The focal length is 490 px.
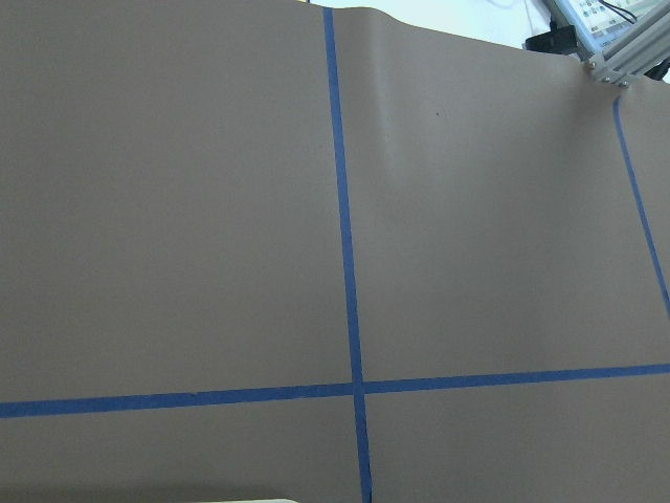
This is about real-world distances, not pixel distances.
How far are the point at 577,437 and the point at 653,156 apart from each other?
398mm

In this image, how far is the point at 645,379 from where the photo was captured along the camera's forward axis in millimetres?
521

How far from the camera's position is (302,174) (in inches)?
17.86

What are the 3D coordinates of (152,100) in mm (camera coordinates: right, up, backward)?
(-160, 135, -425)

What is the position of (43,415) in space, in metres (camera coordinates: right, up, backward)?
(-0.198, -0.110, -0.329)

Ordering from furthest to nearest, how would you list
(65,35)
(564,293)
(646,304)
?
(646,304) > (564,293) > (65,35)

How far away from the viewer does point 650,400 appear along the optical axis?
20.22 inches

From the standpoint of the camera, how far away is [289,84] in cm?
47.9

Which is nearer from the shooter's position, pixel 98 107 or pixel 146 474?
pixel 146 474

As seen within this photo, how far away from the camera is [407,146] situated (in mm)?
506

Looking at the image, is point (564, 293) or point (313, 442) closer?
point (313, 442)

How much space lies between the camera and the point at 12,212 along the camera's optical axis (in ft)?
1.18

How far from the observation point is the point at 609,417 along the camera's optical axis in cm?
48.9

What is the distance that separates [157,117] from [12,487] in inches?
11.64

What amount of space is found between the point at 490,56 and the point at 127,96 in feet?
1.38

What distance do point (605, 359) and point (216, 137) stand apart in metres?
0.45

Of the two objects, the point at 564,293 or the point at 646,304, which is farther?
the point at 646,304

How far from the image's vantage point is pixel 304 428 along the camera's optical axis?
0.39 m

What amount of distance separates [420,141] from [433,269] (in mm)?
140

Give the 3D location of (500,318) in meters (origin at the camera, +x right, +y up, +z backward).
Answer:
(0.163, -0.063, -0.480)

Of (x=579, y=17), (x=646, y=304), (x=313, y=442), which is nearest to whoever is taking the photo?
(x=313, y=442)

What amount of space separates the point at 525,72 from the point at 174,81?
16.53 inches

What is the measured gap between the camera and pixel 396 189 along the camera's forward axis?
485 mm
